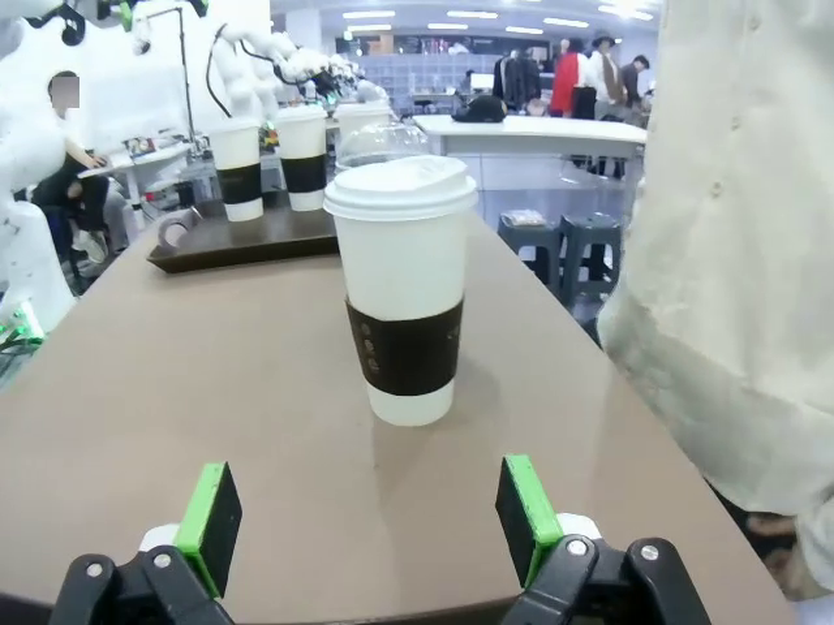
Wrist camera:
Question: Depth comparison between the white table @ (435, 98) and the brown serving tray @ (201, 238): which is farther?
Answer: The white table

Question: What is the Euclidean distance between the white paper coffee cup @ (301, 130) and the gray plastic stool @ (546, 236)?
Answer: 1666mm

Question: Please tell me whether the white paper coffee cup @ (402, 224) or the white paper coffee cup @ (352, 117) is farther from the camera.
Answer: The white paper coffee cup @ (352, 117)

